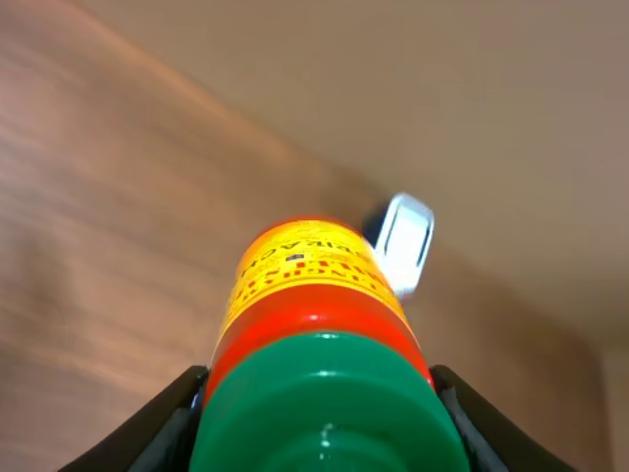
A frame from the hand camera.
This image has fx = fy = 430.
[request] I want to know how far the bottle near 299,283 is from the spot at pixel 174,164. I need it in mm.
[reply] 480
[request] As seen in the photo, which lies farther from the camera: the spot at pixel 68,333 or the bottle near 299,283?
[reply] spot at pixel 68,333
[request] I'm wondering how far the spot at pixel 68,333 is from the spot at pixel 171,400. I need it in mm.
[reply] 402
[request] how far behind the spot at pixel 171,400, depth-wise, is the spot at pixel 312,207? I need it in mm.
[reply] 553
[request] Looking at this photo, what's the depth of the spot at pixel 174,164? I need it in mm.
[reply] 528
[request] How far does the camera sit from the spot at pixel 227,416? I need it in mm.
[reply] 63
[request] How far is the spot at pixel 214,269 away from the spot at pixel 194,234? I need it in mm.
[reply] 49
[request] Guess how far the spot at pixel 214,269 is from the lens. I need it in mm.
[reply] 513
